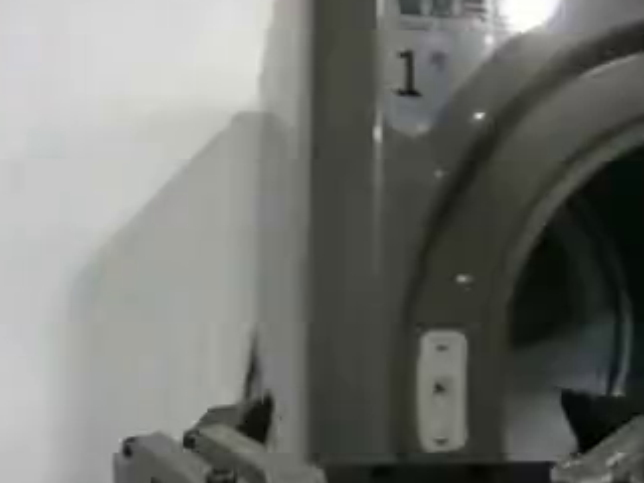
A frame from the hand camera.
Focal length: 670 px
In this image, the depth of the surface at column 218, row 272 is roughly 50.1 inches.
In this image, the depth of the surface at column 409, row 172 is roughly 18.1 inches.
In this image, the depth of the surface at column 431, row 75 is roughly 18.3 inches.
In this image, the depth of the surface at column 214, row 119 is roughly 50.9 inches.
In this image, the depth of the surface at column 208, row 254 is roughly 50.0 inches.
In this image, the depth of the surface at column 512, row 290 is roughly 18.7 inches.
